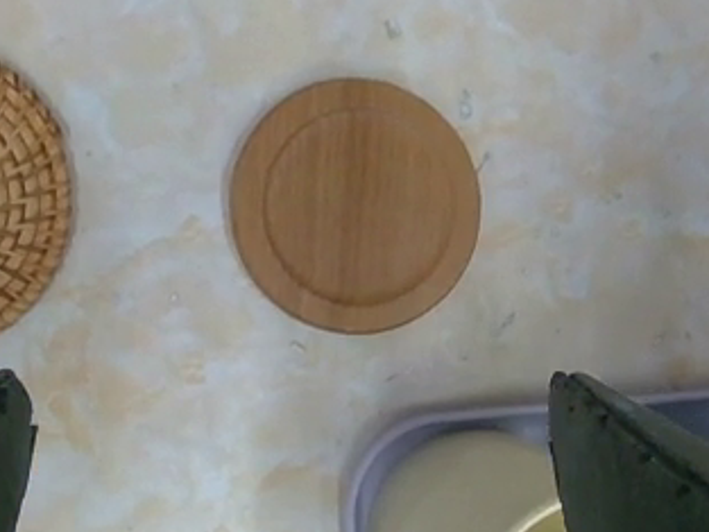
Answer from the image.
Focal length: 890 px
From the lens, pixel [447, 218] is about 0.321 m away.
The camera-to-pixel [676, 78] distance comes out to 0.349 m.
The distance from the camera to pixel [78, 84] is 0.297 m.
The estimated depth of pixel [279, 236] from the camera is 0.306 m.
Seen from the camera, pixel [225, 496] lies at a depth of 0.306 m.
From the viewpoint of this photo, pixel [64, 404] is 0.294 m away.
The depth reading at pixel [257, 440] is 0.309 m.
